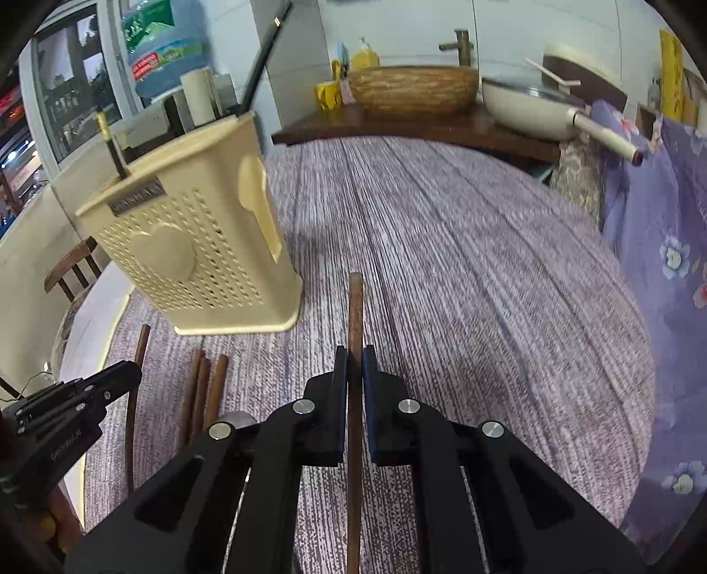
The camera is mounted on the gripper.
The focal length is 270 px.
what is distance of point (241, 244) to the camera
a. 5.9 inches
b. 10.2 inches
a
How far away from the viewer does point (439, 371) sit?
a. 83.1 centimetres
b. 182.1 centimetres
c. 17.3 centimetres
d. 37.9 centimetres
c
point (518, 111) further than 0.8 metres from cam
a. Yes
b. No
b
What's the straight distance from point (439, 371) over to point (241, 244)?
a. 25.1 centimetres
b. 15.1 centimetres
b
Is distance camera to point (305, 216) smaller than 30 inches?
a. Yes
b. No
a
